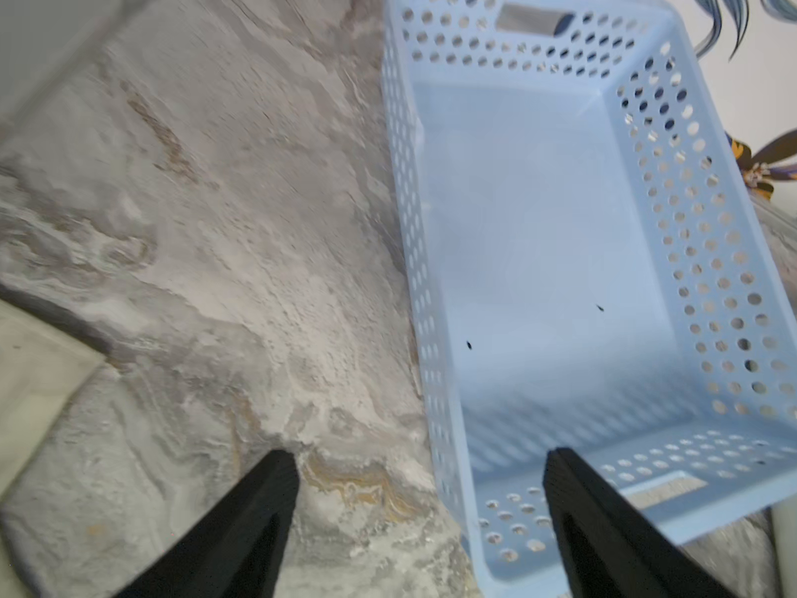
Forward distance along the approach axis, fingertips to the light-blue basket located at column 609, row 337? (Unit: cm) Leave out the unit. 16.8
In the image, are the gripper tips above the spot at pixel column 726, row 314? no
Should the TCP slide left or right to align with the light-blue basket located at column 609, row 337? right
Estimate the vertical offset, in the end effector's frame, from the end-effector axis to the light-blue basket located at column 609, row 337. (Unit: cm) 7.8 down
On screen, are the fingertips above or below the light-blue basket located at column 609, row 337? below
